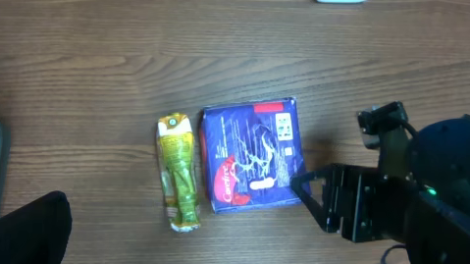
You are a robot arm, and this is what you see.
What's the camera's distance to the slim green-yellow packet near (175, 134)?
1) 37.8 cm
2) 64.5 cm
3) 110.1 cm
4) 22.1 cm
1
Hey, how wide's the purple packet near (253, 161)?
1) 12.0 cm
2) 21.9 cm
1
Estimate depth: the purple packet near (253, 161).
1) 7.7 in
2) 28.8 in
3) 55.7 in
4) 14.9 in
4
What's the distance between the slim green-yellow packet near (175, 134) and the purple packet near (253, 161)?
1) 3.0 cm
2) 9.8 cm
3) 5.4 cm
2
